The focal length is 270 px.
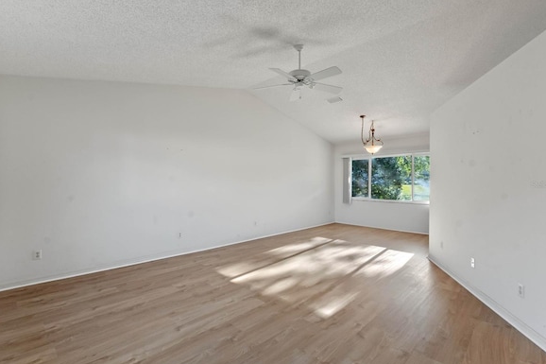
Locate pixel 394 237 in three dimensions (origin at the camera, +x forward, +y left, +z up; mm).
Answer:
(6549, -2862, -1322)

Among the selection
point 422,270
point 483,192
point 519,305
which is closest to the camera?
point 519,305

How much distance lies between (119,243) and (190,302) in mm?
1910

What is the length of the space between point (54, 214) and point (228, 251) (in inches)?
109

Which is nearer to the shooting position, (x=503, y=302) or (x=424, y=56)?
(x=503, y=302)

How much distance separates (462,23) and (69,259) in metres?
5.44

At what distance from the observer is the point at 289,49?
11.5 feet

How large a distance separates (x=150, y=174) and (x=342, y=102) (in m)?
3.91

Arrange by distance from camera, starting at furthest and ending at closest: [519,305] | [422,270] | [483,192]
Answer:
[422,270]
[483,192]
[519,305]

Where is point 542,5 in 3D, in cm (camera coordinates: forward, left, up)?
(218, -206, 135)

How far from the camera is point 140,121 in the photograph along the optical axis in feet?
14.4

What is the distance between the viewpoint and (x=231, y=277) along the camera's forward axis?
3.80 meters

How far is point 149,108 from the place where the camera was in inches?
176

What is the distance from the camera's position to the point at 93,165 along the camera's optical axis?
12.8 feet

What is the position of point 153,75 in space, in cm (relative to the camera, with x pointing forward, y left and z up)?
(400, 179, 159)

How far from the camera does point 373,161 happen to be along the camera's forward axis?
26.7 ft

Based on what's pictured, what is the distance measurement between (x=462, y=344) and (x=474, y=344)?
10 centimetres

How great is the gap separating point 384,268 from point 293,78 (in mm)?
3147

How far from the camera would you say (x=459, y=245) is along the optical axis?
3.75m

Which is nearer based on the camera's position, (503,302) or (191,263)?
(503,302)

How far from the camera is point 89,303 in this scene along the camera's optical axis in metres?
2.92

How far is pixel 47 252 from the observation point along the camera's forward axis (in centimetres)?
352
